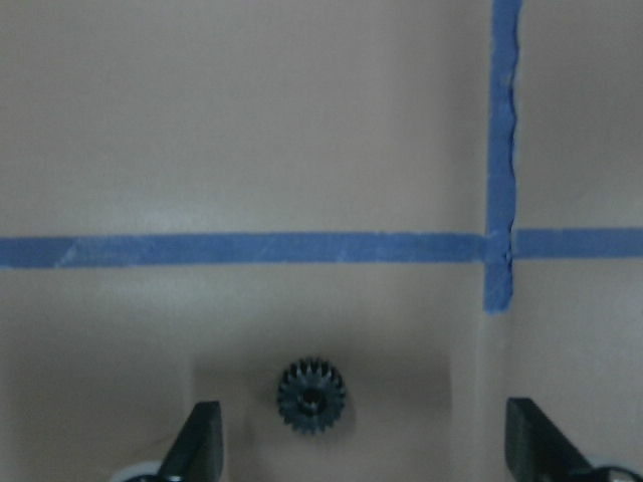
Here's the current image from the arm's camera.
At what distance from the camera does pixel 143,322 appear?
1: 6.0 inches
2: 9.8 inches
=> 1
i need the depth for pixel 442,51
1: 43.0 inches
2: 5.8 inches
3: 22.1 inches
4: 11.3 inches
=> 2
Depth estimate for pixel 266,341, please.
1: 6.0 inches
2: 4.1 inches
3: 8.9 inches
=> 1
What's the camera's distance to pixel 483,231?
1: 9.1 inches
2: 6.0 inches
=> 2
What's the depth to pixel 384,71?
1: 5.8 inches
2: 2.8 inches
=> 1
